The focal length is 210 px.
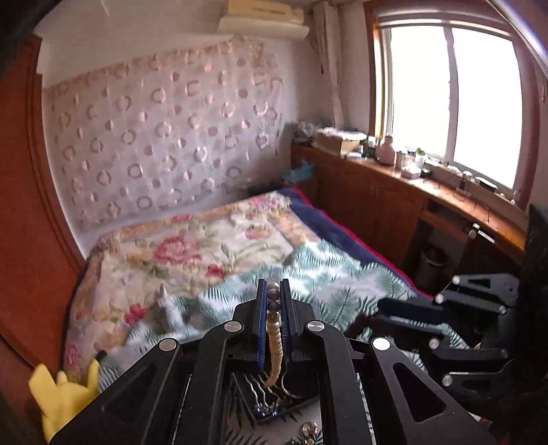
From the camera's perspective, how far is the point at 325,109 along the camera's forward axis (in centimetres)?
187.4

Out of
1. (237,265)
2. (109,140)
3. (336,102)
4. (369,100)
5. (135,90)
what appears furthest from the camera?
(336,102)

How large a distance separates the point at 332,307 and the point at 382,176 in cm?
122.5

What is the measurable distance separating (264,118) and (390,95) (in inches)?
49.22

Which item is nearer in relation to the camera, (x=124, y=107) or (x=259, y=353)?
(x=259, y=353)

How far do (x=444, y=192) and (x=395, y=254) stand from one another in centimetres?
58.6

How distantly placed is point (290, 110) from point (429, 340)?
7.483 feet

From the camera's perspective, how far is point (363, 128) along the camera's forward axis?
1.71 meters

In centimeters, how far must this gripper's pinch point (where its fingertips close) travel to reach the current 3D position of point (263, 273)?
72.8

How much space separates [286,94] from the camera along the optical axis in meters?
1.82

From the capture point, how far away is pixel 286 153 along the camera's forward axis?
7.047 feet

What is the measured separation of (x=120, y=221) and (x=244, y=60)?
194.2 centimetres

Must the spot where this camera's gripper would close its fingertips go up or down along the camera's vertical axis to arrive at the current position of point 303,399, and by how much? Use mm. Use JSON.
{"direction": "down", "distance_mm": 196}

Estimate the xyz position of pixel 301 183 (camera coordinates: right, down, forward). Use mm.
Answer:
(254, -444, 1860)

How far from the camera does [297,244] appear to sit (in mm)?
1014

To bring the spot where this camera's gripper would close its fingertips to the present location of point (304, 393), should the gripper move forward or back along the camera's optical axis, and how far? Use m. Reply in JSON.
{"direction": "forward", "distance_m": 0.105}

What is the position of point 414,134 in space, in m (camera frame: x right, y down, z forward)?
(1.225, -0.855, 1.380)

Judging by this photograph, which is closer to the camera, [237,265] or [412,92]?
[237,265]

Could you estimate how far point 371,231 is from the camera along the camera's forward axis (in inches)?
60.27

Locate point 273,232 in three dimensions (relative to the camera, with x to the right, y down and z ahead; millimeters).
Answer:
(1, -1, 1130)

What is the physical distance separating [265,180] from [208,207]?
66.6cm

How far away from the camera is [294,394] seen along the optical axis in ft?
0.78

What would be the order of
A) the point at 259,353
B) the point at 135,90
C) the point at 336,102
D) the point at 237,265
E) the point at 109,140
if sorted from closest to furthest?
the point at 259,353 → the point at 237,265 → the point at 135,90 → the point at 109,140 → the point at 336,102

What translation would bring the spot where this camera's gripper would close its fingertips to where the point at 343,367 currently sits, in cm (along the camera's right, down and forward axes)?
(2.3, 0.9, -7.5)

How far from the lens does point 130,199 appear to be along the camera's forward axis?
1627 mm

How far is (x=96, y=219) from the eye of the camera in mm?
1502

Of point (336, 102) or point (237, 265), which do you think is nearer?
point (237, 265)
